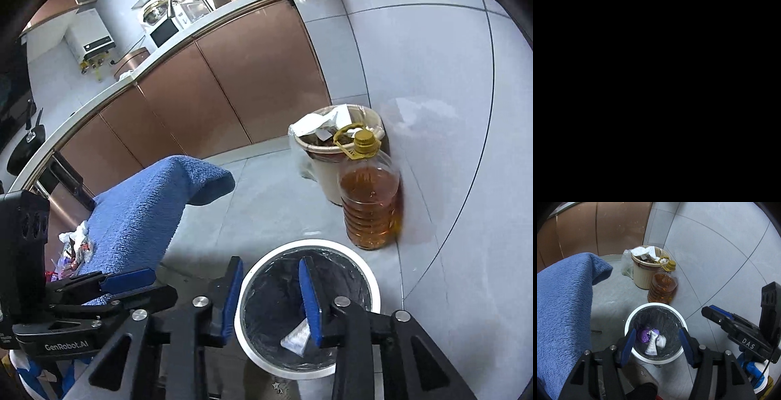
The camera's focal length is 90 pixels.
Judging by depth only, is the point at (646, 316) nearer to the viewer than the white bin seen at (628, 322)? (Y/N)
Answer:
N
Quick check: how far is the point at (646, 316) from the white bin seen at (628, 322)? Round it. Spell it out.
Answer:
twelve centimetres
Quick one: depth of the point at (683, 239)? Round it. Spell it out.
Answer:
forty-three centimetres
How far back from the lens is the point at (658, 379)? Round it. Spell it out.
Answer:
forty-four centimetres
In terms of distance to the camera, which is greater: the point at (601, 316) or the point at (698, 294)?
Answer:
the point at (601, 316)
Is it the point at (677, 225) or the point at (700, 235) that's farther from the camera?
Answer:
the point at (677, 225)
